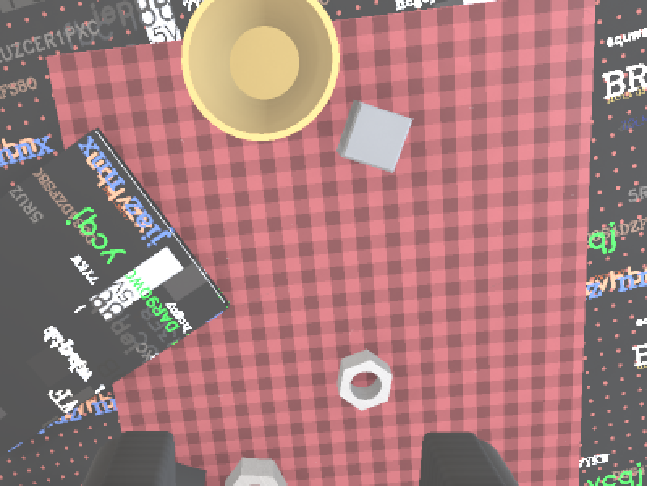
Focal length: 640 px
### Could you estimate how far the nut at pixel [369, 392] is from the camera?
42.9 cm

### In this picture, how far from the camera is the book at pixel [46, 297]?
39.3 cm

### How far from the book at pixel [46, 297] is the nut at pixel [369, 392]?
22.0 cm

### What's the depth of the spot at pixel [144, 5] in this frame?
36.5 cm

